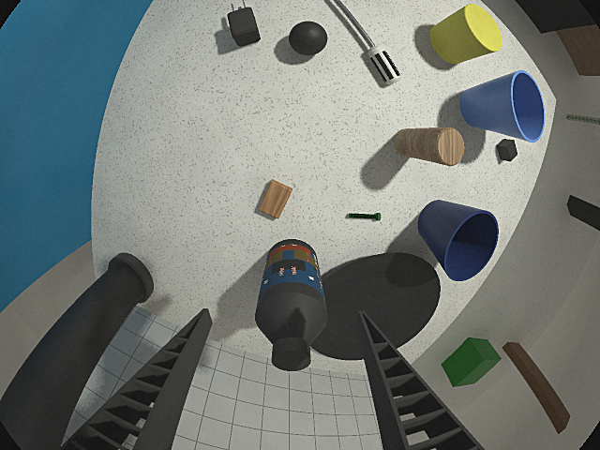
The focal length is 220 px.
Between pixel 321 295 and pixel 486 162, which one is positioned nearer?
pixel 321 295

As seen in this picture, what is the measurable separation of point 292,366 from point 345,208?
0.18 m

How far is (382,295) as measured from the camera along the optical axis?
30.9 cm

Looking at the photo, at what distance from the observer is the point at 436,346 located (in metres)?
1.34

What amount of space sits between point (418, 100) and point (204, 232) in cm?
31.5

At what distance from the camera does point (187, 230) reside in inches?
10.51

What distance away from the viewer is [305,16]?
17.6 centimetres

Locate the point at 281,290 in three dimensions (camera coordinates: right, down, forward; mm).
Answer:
(-15, 55, 181)

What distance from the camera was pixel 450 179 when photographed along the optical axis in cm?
25.0

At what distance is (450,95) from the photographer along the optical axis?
0.683 feet

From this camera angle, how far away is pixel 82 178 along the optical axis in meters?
0.30

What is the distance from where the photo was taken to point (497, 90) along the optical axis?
136 millimetres

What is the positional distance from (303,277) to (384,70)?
232 millimetres

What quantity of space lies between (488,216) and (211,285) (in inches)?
14.55

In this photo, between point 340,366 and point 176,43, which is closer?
point 176,43

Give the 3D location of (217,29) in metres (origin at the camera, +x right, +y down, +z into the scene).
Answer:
(-0.097, -0.228, 0.176)

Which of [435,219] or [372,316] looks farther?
[372,316]

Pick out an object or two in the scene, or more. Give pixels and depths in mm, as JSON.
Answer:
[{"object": "charger", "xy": [243, 25], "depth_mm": 153}, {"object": "bottle", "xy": [291, 304], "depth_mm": 171}, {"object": "plate", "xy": [383, 296], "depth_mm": 310}, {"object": "bolt", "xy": [366, 216], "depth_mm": 259}, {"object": "block", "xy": [275, 199], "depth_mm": 243}, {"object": "ball", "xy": [307, 37], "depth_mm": 159}]
